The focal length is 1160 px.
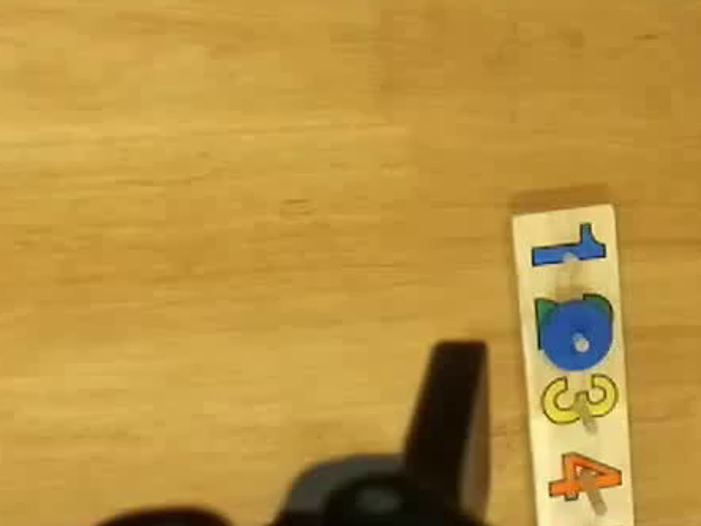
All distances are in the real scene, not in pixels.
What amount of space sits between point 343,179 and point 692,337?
0.205 m

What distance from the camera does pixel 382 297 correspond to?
1.980 ft

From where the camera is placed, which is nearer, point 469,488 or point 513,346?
point 469,488

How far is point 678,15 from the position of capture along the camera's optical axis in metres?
0.569

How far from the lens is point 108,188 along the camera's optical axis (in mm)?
589

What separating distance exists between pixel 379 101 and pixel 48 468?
0.809ft

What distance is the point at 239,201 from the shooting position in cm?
59.1

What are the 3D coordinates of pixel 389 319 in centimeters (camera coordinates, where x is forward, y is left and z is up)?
(60.6, -2.1, -2.9)

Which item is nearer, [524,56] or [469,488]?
[469,488]

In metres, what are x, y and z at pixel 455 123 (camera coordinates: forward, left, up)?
(0.582, -0.052, 0.070)

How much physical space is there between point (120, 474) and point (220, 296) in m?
0.106

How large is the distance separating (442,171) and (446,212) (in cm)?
2.1

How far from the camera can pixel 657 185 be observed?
1.934ft

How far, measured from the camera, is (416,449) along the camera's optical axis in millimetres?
128

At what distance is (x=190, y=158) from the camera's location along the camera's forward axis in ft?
1.922

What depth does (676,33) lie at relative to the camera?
571 millimetres

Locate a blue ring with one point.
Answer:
(575, 332)
